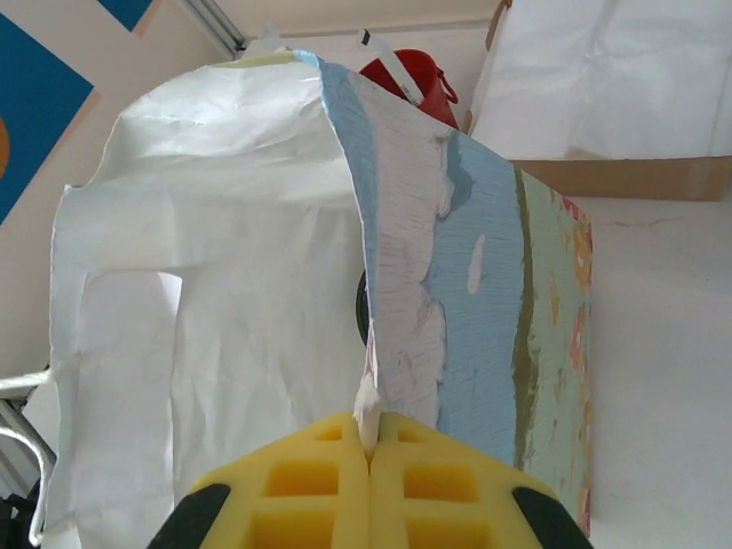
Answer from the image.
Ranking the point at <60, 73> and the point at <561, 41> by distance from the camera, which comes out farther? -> The point at <60, 73>.
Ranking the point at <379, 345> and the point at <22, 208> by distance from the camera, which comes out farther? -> The point at <22, 208>.
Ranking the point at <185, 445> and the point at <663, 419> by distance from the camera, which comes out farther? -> The point at <663, 419>.
